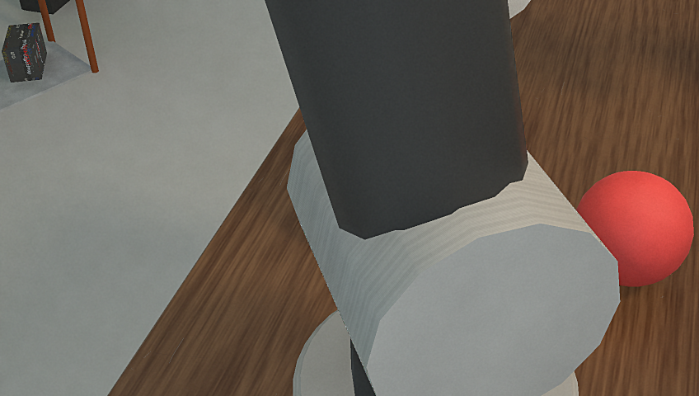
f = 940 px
camera distance: pixel <612, 220> less than pixel <450, 42>?
Answer:
no
Which is nearer in depth, the ball at pixel <640, 224> or pixel <486, 220>?
Answer:
pixel <486, 220>
please estimate depth for pixel <47, 71>
[m] Digits only.
Answer:
2.136
I'd like the distance from the camera to pixel <358, 120>. [m] Digits only.
Answer:
0.314
Find the distance between pixel <450, 42> and pixel <358, 120>. [m] Digits only.
Answer:
0.041
